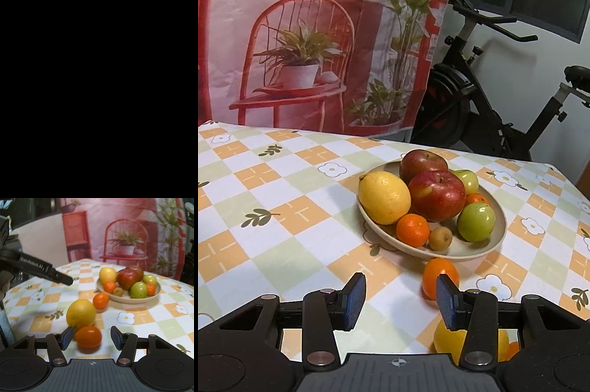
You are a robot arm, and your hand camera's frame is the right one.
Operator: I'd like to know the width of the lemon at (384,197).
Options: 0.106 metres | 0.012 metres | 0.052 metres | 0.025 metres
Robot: 0.052 metres
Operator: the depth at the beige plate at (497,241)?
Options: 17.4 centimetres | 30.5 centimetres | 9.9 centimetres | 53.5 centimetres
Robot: 30.5 centimetres
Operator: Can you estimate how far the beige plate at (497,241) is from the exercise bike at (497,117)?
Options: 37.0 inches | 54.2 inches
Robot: 37.0 inches
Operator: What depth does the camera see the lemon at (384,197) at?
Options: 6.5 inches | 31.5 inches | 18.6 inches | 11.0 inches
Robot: 11.0 inches
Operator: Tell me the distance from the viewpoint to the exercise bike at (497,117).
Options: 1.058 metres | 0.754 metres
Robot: 1.058 metres
